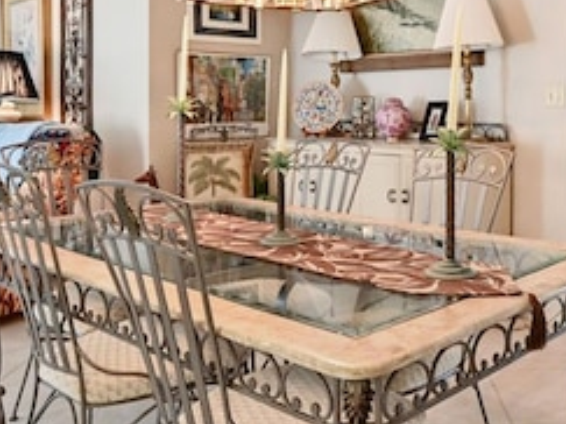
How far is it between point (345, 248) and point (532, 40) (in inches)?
83.6

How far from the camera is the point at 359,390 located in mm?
1244

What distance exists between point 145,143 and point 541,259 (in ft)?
10.2

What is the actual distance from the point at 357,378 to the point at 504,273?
0.65m

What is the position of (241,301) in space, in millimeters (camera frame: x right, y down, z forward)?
(-78, 184, 1569)

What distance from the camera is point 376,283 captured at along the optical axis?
1.65m

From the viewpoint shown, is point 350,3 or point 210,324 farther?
point 350,3

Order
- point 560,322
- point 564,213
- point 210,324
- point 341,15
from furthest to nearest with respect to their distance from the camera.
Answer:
point 341,15 → point 564,213 → point 560,322 → point 210,324

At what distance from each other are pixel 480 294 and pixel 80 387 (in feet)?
3.43

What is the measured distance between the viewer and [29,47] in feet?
18.7

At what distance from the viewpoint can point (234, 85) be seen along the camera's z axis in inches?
186

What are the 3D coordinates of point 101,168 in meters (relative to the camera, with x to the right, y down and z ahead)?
(-1.11, -0.30, 4.71)

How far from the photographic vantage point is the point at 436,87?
13.3ft

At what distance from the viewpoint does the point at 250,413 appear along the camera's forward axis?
5.59ft

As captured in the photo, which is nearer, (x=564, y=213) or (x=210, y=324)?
(x=210, y=324)

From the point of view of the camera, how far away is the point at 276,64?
4.96m

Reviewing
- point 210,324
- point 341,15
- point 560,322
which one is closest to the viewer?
point 210,324

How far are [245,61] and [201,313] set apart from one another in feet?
11.4

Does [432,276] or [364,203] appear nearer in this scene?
[432,276]

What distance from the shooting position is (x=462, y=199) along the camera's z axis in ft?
11.2

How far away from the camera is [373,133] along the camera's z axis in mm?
4312

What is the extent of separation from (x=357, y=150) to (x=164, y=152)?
125cm

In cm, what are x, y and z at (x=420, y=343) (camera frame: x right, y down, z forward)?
(25, 23, 125)
